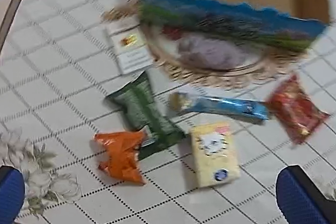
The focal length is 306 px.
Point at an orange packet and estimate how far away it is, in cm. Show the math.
Pixel: (119, 150)
Opposite edges: (119, 132), (119, 179)
Size in pixels = 179 − 132 = 47 px
Physical size ≈ 7.0 cm
Distance = focal length × physical size / size in pixels = 306 × 7.0 / 47 = 45.6 cm
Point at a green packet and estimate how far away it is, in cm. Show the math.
Pixel: (145, 110)
Opposite edges: (124, 86), (165, 149)
Size in pixels = √((165 − 124)² + (149 − 86)²) = 75 px
Physical size ≈ 12.0 cm
Distance = focal length × physical size / size in pixels = 306 × 12.0 / 75 = 49.0 cm
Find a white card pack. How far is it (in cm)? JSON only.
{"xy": [127, 50], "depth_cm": 54.3}
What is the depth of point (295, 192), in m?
0.099
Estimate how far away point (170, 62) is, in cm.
54.0
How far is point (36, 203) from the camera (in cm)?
44.9
